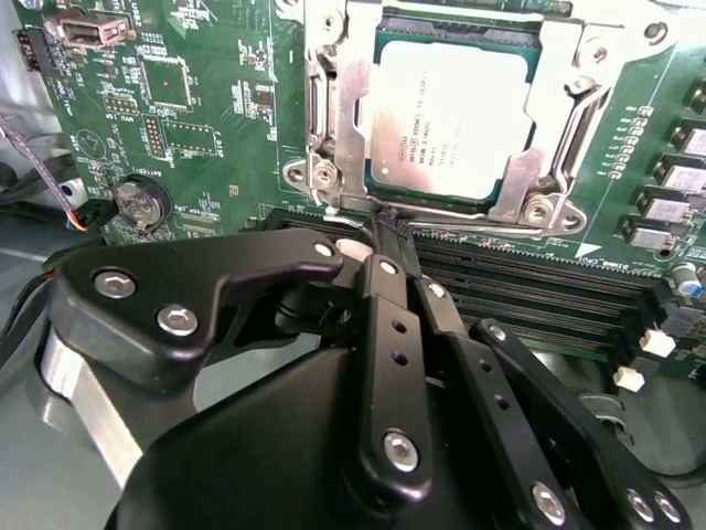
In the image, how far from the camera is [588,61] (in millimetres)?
109

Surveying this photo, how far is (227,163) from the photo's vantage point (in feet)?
0.525

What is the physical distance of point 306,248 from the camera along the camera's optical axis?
4.32 inches

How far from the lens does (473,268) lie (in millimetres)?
161

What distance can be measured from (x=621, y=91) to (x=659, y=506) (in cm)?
9.9

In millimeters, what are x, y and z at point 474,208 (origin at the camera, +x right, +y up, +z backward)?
(40, 18, -143)

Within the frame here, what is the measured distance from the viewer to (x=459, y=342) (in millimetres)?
101

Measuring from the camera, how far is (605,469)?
83mm

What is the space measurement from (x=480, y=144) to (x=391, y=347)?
0.071m

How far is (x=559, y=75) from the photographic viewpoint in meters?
0.112

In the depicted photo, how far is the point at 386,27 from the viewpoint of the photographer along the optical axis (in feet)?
0.376

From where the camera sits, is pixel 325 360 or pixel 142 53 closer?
pixel 325 360

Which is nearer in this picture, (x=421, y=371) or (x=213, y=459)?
(x=213, y=459)

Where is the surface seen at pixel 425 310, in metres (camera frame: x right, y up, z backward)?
(0.019, -0.013, -0.115)

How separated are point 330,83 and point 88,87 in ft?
0.303

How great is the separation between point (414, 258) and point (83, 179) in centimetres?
14.5

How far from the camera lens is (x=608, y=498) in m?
0.078

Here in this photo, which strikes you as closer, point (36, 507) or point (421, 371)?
point (421, 371)

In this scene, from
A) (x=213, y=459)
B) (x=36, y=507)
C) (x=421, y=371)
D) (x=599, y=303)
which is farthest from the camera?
(x=599, y=303)

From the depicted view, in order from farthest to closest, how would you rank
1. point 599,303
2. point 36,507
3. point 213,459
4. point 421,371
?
point 599,303 > point 36,507 > point 421,371 > point 213,459

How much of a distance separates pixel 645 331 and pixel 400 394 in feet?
0.371

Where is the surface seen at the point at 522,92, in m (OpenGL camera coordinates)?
(0.045, 0.045, -0.115)

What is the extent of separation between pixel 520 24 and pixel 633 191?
62 millimetres
